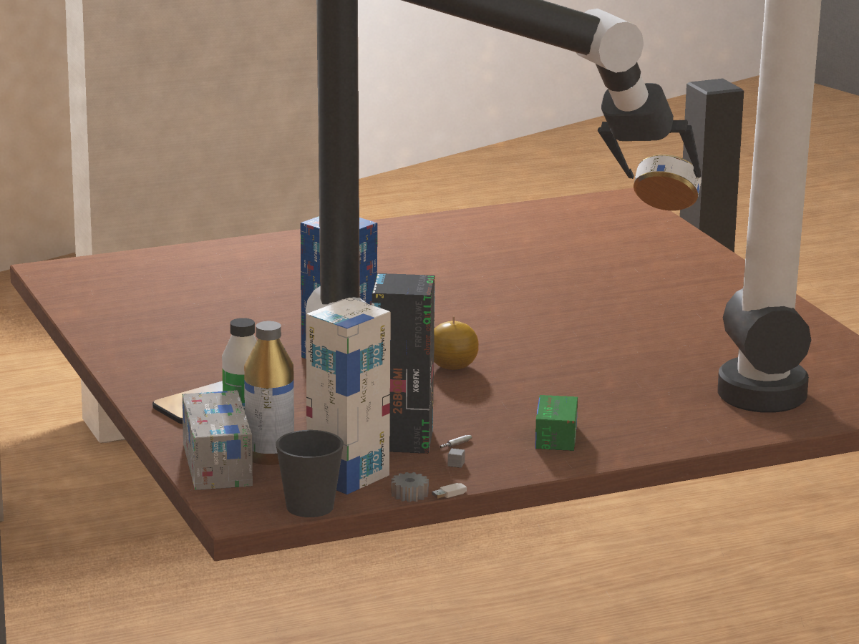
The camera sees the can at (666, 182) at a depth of 329cm.
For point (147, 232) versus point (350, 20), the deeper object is point (147, 232).
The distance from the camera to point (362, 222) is 331cm.
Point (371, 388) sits 297cm from the camera.
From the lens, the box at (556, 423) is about 310cm away.
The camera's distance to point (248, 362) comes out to 304cm.
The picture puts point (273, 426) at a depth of 305cm.
